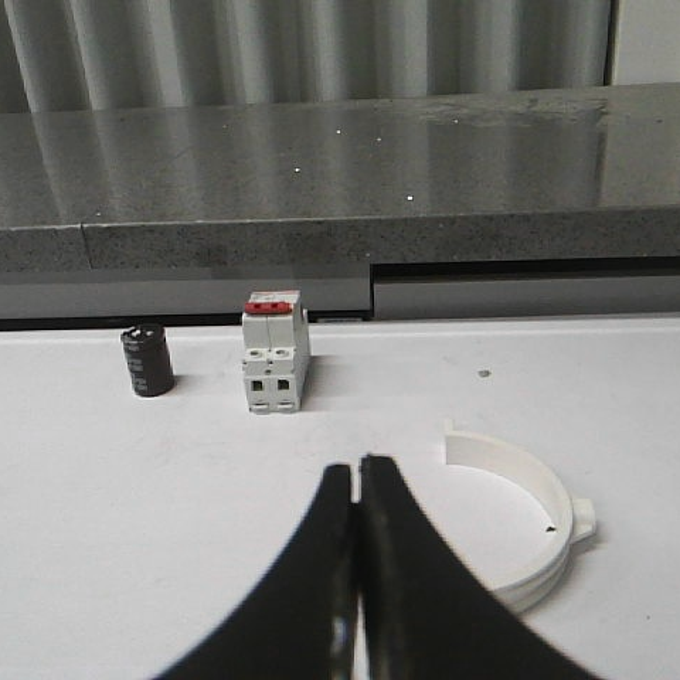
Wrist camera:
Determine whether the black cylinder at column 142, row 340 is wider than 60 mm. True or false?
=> false
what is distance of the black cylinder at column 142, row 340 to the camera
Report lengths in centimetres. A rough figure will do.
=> Relative to the camera, the black cylinder at column 142, row 340 sits at a depth of 49 cm.
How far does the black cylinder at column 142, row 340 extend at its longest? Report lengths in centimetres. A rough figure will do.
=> Measured along its longest side, the black cylinder at column 142, row 340 is about 5 cm.
